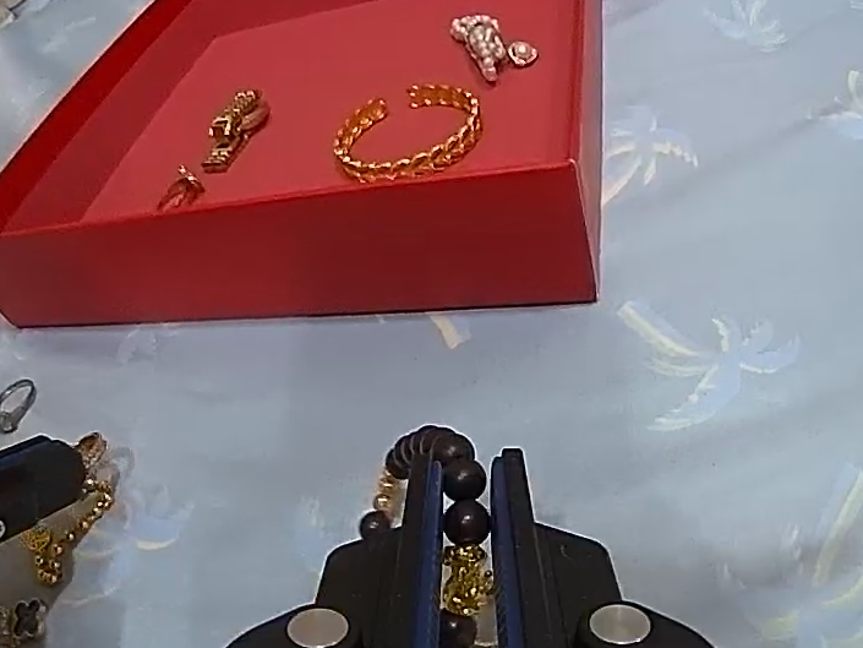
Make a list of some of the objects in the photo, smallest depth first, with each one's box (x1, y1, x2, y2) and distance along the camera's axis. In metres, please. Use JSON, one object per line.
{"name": "gold bangle", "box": [333, 85, 482, 183], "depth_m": 0.278}
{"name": "gold ring", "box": [202, 88, 269, 173], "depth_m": 0.327}

